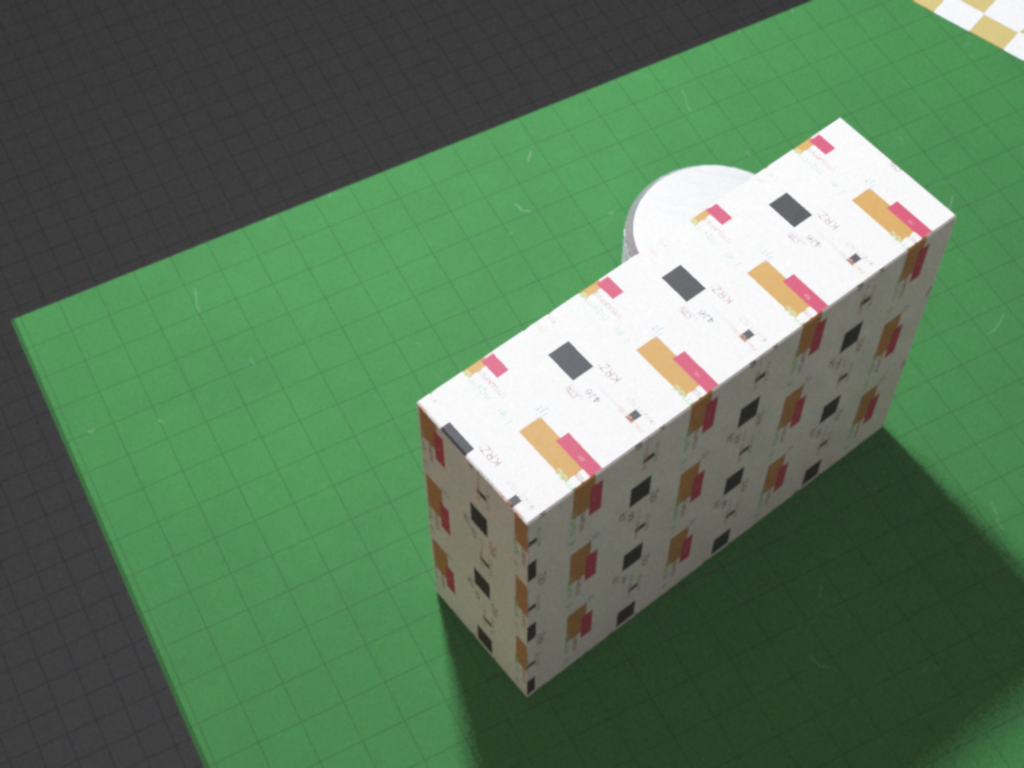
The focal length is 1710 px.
- camera range to the box @ [675, 401]: 61 cm
- camera range to the surface at [458, 569]: 69 cm
- camera range to the surface at [808, 335]: 63 cm
